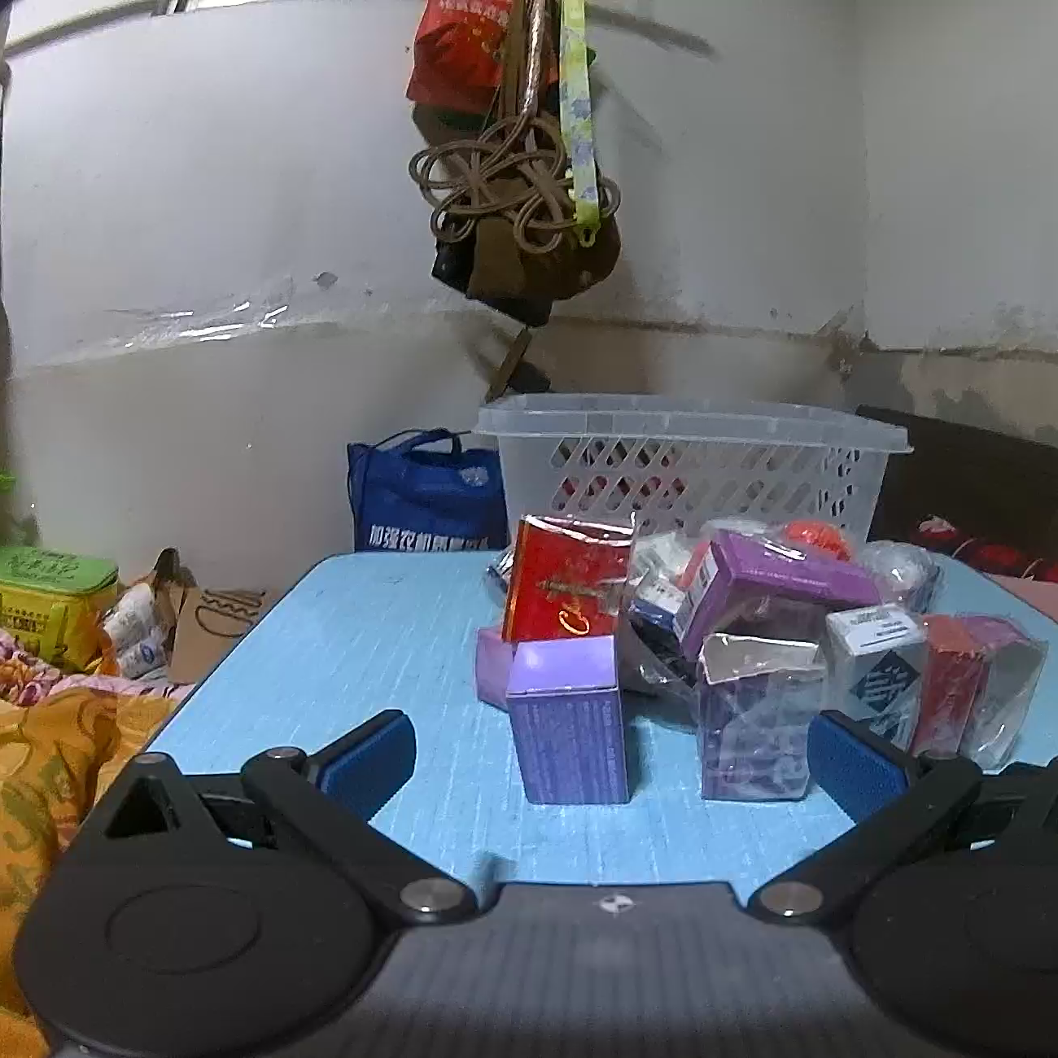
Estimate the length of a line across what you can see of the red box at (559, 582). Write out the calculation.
Physical size ~ 4.8 cm
Endpoints: (509, 576), (622, 591)
Size in the image = sqrt((622 - 509)**2 + (591 - 576)**2) = 114 px
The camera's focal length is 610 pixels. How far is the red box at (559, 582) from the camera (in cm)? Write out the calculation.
Distance from the camera = focal length * physical size / size in the image = 610 * 4.8 / 114 = 25.7 cm
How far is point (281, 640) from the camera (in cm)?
33.8
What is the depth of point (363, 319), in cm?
88.0
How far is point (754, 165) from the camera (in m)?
1.06
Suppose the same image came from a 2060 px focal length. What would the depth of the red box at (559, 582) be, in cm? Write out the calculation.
Distance from the camera = focal length * physical size / size in the image = 2060 * 4.8 / 114 = 86.7 cm
